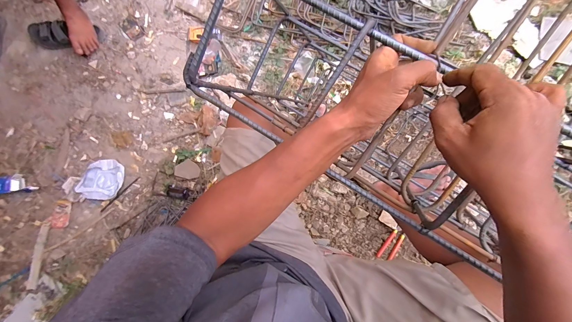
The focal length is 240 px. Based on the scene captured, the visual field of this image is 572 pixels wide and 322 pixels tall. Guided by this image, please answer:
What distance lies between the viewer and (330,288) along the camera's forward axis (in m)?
0.49

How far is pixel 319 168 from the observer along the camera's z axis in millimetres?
298

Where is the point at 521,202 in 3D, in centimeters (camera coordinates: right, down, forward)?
(19.1, 3.4, 19.8)

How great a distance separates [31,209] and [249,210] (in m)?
1.11

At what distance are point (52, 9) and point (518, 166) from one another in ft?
5.62

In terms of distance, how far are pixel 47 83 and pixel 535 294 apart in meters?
1.52

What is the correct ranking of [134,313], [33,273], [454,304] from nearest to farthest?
[134,313], [454,304], [33,273]

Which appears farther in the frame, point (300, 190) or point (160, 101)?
point (160, 101)

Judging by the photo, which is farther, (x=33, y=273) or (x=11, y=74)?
(x=11, y=74)

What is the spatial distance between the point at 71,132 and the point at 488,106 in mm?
1291

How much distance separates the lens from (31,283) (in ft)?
2.89

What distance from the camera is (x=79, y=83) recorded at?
1052mm

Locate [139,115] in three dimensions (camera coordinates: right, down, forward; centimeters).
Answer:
(-63.3, -19.5, 105.4)

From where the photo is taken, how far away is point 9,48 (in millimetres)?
1001

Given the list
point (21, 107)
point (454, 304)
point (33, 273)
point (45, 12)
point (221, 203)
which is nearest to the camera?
point (221, 203)

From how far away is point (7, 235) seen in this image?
89.5 centimetres

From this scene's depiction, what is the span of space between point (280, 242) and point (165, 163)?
0.68 metres

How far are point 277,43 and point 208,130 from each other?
0.52 m

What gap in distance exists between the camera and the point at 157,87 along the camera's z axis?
3.577 ft

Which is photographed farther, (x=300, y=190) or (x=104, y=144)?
(x=104, y=144)

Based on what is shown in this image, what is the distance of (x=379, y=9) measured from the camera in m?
1.08

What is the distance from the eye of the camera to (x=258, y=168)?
0.954 ft

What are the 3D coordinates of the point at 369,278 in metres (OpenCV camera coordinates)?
(0.178, 0.251, 0.520)
